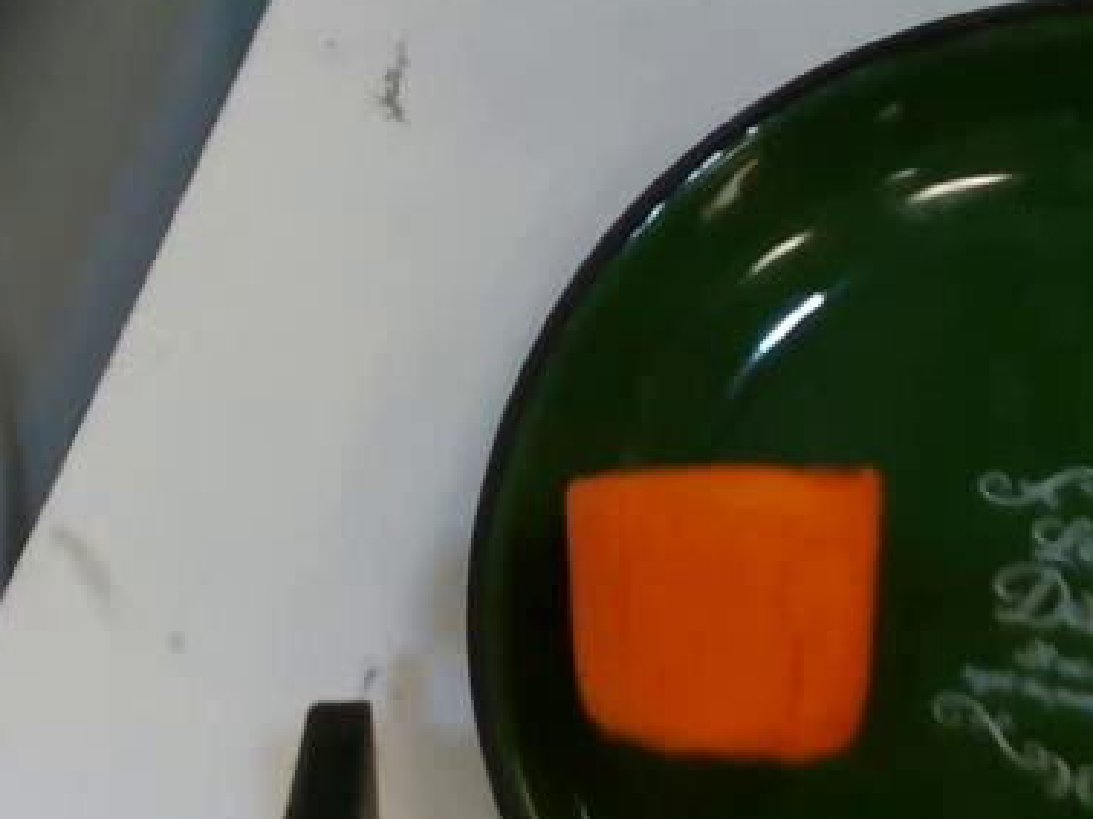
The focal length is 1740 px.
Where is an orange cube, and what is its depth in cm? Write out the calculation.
Position in the image: (721, 609)
Opposite edges: (569, 604), (875, 618)
Span in pixels = sqrt((875 - 569)**2 + (618 - 604)**2) = 306 px
Real span ~ 5.4 cm
Depth = focal length * real span / span in pixels = 1740 * 5.4 / 306 = 30.7 cm
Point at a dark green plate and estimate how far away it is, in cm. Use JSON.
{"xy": [1074, 244], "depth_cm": 34.8}
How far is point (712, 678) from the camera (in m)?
0.302
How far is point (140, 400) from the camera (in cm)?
41.0
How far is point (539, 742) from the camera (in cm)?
34.6
